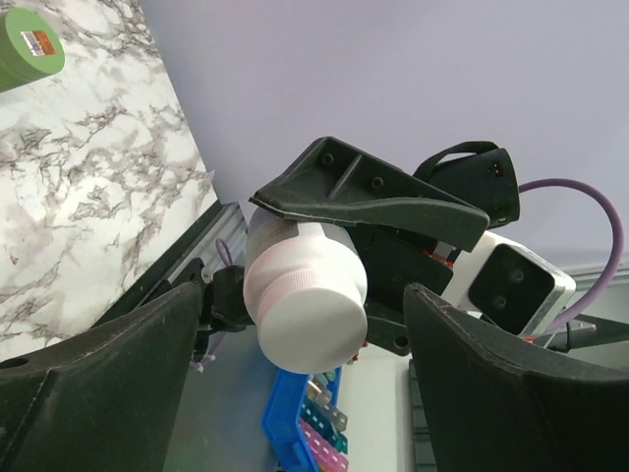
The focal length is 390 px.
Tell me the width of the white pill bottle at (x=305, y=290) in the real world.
Something like 4.8 cm.
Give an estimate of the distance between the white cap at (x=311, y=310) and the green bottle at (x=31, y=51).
Approximately 33.4 cm.
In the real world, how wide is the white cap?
Around 3.7 cm across.
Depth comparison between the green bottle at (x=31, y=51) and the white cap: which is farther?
Farther: the green bottle
